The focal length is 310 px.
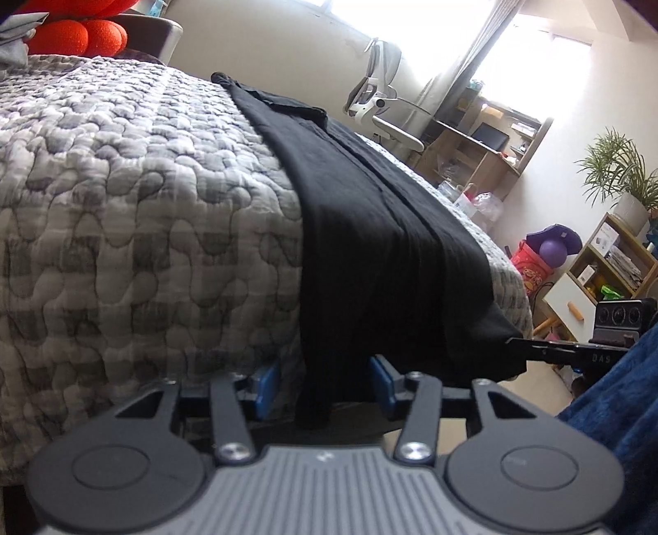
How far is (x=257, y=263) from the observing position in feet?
0.52

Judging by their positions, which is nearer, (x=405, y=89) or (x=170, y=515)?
(x=170, y=515)

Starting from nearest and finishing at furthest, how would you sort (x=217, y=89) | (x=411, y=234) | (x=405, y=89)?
(x=411, y=234) → (x=217, y=89) → (x=405, y=89)

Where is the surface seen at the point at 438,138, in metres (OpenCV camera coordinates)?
(0.963, -1.290, 2.250)

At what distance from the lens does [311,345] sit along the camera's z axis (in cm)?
18.3

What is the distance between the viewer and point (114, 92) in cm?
18.0

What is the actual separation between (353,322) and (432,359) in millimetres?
100

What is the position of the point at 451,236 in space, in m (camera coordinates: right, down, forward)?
(0.119, -0.052, 0.270)

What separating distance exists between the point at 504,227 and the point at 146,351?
2258 mm

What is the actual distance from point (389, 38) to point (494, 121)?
130.0 centimetres

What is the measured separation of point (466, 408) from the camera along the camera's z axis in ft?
0.28

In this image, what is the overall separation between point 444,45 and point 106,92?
291.5 cm

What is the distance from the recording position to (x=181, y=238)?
0.13 metres

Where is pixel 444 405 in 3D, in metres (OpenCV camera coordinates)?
(0.038, 0.037, 0.088)

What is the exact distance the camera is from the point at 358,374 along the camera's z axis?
0.21 m

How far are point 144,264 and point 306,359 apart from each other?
0.11 m

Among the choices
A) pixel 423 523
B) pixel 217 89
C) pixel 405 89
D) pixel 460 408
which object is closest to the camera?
pixel 423 523

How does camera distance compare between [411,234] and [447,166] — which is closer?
[411,234]

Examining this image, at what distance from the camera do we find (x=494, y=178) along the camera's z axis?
6.221ft

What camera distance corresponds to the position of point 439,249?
0.792 feet

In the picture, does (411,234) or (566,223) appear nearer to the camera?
(411,234)

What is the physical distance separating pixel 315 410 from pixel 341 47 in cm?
257.9

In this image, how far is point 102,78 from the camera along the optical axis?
0.21m
